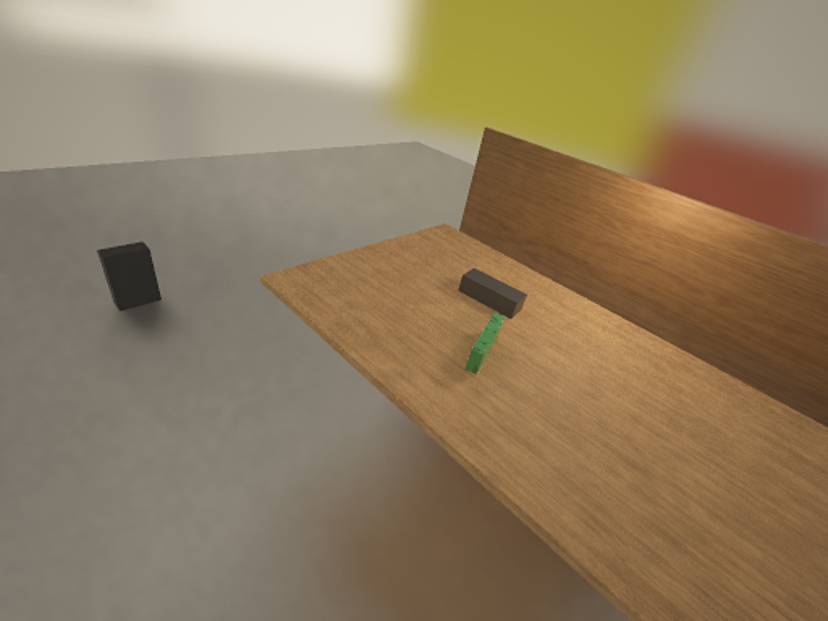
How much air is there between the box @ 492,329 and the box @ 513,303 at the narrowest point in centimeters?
12.0

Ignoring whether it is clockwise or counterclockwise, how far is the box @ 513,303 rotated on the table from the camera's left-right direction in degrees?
38

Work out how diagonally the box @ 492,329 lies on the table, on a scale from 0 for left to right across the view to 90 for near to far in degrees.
63

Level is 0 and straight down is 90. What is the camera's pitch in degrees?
35

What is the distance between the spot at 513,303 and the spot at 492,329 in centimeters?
20.8

